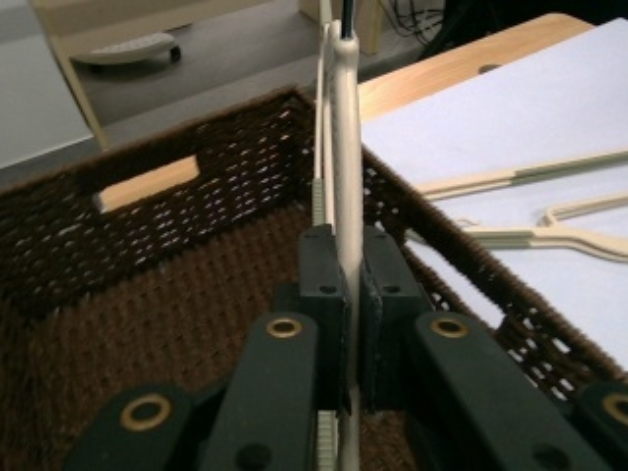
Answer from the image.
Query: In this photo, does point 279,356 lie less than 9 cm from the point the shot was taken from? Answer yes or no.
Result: Yes
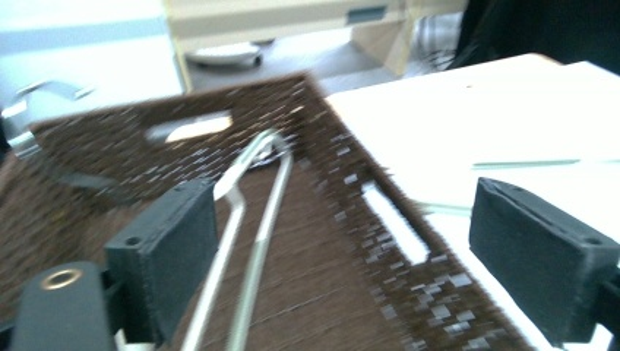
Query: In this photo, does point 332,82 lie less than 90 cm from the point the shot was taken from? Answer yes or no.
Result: No
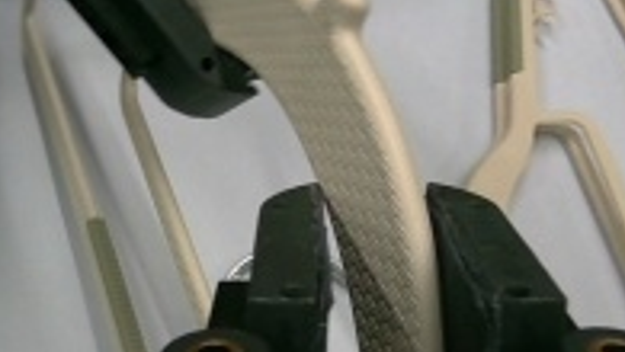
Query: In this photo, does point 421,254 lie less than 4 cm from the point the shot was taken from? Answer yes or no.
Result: No
